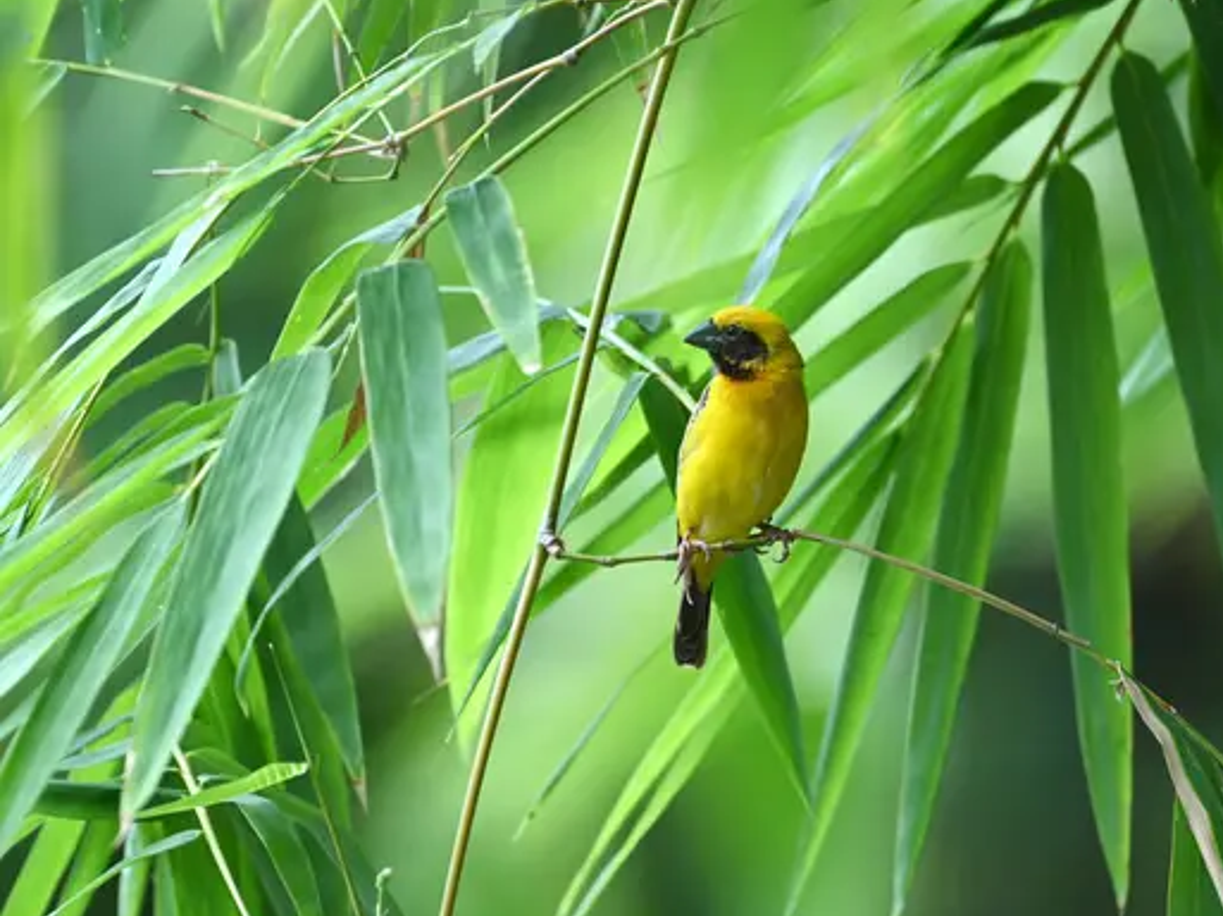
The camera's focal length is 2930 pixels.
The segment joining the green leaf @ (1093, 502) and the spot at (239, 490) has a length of 13in.
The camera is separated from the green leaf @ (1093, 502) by 40in.
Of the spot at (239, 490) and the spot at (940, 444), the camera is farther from the spot at (940, 444).
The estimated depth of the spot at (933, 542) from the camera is 41in.
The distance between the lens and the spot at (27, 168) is 27in.
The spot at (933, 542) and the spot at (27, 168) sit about 17in from each other.
